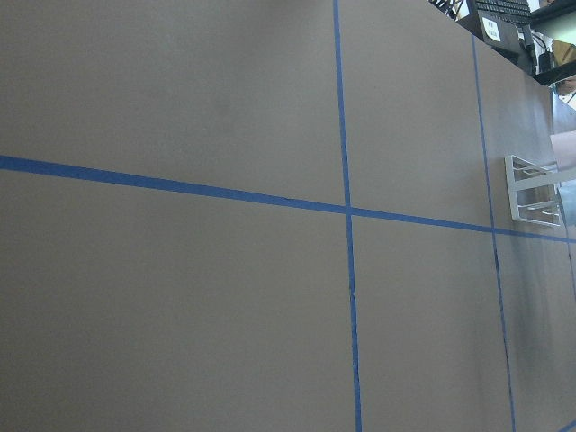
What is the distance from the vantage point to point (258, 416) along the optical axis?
398 millimetres

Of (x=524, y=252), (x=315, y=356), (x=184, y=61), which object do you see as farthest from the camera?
(x=524, y=252)

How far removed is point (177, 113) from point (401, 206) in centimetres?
34.6

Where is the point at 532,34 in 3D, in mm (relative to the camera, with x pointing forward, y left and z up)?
(1282, -751, 567)

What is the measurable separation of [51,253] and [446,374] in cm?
54.2

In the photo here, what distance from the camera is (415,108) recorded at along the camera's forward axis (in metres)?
0.66

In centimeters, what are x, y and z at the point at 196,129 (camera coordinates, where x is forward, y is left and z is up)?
(40.1, 8.8, 8.6)

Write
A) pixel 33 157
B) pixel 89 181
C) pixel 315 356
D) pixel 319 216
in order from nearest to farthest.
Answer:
pixel 33 157 < pixel 89 181 < pixel 315 356 < pixel 319 216

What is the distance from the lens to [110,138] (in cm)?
34.7

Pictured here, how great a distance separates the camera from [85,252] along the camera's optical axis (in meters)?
0.32

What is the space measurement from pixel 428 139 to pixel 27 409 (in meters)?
0.62

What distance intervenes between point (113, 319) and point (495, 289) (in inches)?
25.79

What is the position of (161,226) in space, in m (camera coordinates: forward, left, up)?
(0.364, 0.110, -0.007)

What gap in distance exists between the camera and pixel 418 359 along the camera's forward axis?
570 millimetres

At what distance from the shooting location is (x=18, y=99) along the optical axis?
307mm

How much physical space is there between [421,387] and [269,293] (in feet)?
0.94

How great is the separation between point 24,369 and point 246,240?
0.684 ft

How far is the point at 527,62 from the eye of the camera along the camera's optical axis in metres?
1.20

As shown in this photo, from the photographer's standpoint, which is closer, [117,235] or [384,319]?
[117,235]

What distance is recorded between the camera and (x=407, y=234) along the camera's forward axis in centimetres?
59.7

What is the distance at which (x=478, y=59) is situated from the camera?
84.3cm

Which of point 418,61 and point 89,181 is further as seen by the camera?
point 418,61

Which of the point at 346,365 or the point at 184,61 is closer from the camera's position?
the point at 184,61
